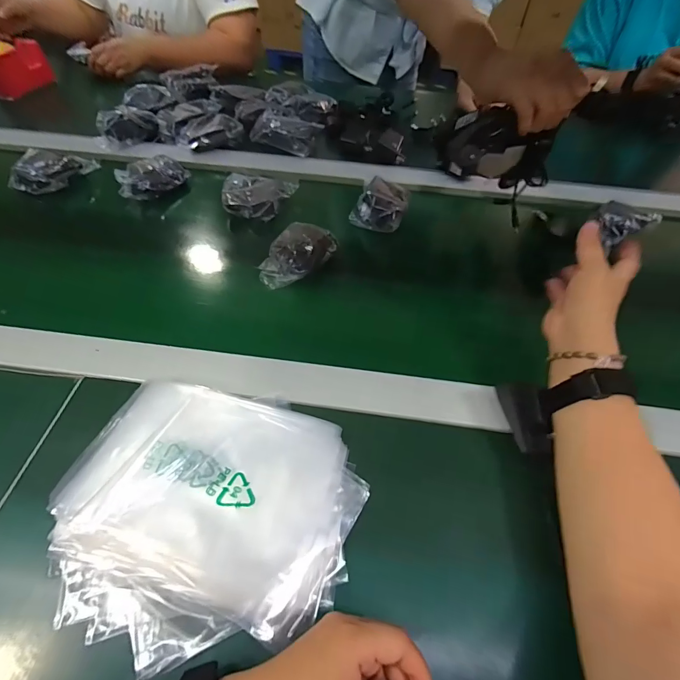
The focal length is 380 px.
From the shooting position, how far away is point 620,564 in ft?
0.850

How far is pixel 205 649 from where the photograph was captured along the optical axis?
0.892 ft

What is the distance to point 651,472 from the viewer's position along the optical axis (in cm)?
28.4

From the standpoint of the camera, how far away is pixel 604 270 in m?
0.346

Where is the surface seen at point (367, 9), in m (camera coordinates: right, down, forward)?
(0.061, -0.730, 0.841)

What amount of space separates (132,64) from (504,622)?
48.60 inches

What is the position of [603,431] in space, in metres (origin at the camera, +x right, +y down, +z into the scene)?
(0.212, 0.073, 0.306)

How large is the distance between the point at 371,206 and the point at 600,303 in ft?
1.157

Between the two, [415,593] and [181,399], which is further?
[415,593]

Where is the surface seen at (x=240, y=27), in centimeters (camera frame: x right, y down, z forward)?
(-24.7, -77.3, 94.2)

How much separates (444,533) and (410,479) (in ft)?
0.215

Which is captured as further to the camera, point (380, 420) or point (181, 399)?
point (380, 420)

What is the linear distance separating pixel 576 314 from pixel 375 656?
1.021 ft

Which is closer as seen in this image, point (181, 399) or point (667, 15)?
point (181, 399)

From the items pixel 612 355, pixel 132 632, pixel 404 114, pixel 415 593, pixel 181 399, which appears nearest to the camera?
pixel 132 632

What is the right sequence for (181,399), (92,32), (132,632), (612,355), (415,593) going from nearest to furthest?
(132,632) → (612,355) → (181,399) → (415,593) → (92,32)

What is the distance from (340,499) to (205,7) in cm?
115.5

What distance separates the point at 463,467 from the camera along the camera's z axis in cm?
42.2

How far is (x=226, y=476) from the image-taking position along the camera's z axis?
33.3cm

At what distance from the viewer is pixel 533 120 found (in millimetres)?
411

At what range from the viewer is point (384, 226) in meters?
0.590

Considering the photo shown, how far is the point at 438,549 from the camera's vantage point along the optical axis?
0.412 metres

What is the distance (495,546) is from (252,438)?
10.35 inches
